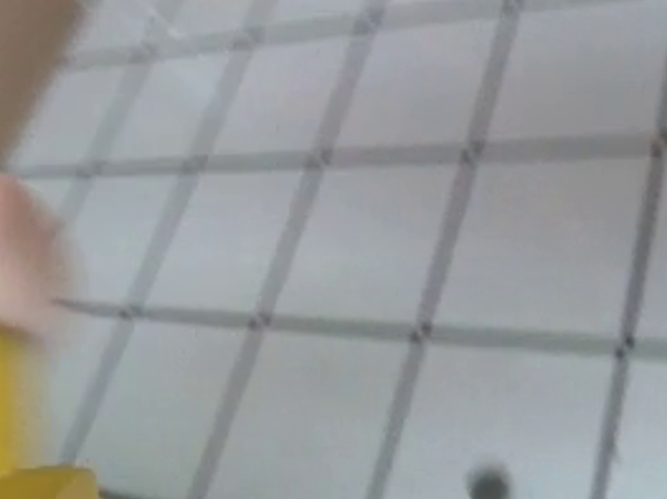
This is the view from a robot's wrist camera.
- How far does the spot at pixel [300, 290] lie from the point of view of this shot? Roughly is fine. Say it as you would aloud.
- fifty-three centimetres
- How far does the spot at pixel [556, 411] lie from the point of view of this shot? Roughly is fine. Say it as you would aloud.
- forty-two centimetres
- How far does the spot at pixel [594, 404] lie from the point of view of this shot? Roughly is fine. Say it as you would aloud.
- forty-one centimetres
- How far does the spot at pixel [320, 252] lie from the point of view of this shot? Roughly is fine. Say it as you would aloud.
- fifty-three centimetres
- How far does the spot at pixel [422, 322] lie from the point of view of this shot? Roughly is fine. Say it as you would aloud.
- forty-eight centimetres
- How far does the spot at pixel [221, 490] lie from the point of view of this shot? Roughly is fine. Say it as you would aloud.
- forty-nine centimetres
